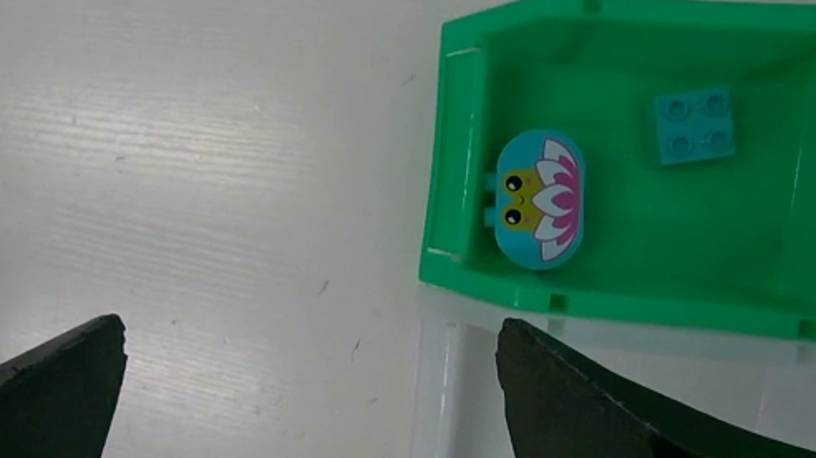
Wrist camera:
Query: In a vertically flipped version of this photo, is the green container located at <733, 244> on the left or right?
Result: right
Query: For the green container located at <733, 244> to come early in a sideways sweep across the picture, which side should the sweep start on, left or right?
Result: right
